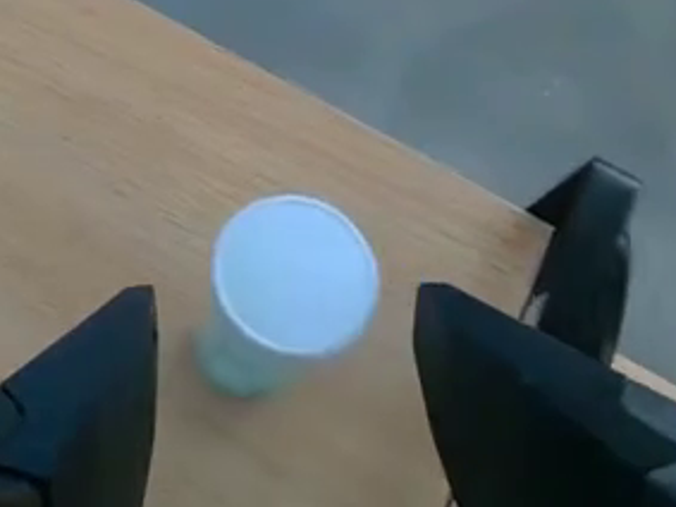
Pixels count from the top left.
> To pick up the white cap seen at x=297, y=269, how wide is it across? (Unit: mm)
Close to 26 mm.
